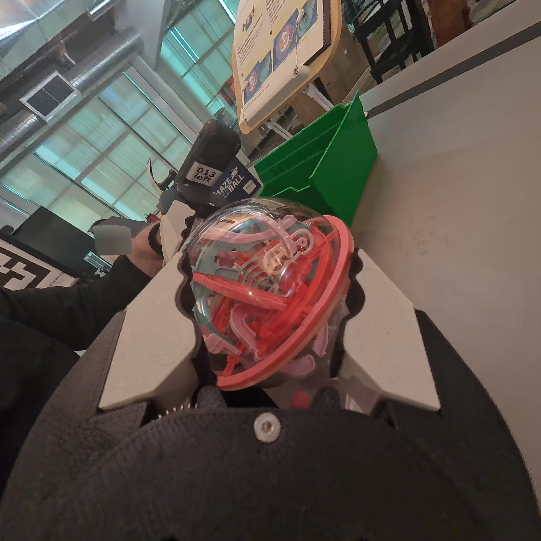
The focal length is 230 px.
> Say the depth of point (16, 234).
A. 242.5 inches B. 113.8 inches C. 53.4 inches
B. 113.8 inches
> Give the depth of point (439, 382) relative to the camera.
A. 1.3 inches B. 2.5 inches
B. 2.5 inches
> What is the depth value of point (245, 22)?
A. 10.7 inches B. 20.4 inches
B. 20.4 inches
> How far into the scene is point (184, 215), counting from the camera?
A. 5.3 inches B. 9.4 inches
B. 9.4 inches
